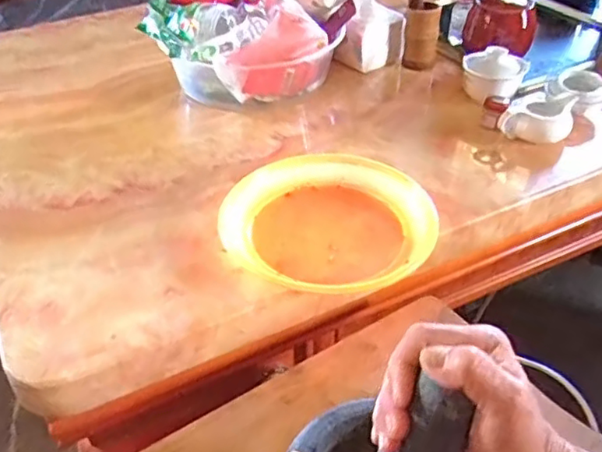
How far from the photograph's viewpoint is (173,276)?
2.005 ft

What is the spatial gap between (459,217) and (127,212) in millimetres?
382

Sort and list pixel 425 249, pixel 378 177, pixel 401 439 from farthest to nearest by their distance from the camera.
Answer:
pixel 378 177
pixel 425 249
pixel 401 439

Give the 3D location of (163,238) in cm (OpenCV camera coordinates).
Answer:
(-15.2, 1.3, 65.9)

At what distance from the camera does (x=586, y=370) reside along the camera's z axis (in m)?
1.341

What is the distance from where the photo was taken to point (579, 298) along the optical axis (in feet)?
4.494

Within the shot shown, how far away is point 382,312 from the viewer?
0.702 meters

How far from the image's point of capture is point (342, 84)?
3.109 ft

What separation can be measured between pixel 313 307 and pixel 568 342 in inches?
36.55

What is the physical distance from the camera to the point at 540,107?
0.813m

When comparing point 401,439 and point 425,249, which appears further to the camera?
point 425,249

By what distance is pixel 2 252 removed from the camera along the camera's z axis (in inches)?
25.40

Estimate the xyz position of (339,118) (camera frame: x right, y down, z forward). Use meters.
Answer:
(0.055, -0.152, 0.861)

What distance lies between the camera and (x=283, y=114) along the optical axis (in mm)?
859

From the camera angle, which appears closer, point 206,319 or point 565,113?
point 206,319

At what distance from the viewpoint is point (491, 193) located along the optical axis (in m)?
0.728

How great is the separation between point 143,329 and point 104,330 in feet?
0.122

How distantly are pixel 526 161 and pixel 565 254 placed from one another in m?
0.182

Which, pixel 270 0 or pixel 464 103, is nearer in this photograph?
pixel 270 0

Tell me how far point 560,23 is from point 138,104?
0.800 meters

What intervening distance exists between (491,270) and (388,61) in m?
0.385

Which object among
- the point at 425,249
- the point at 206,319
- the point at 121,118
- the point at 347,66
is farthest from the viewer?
the point at 347,66

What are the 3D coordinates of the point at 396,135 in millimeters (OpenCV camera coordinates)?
(127, -122, 820)
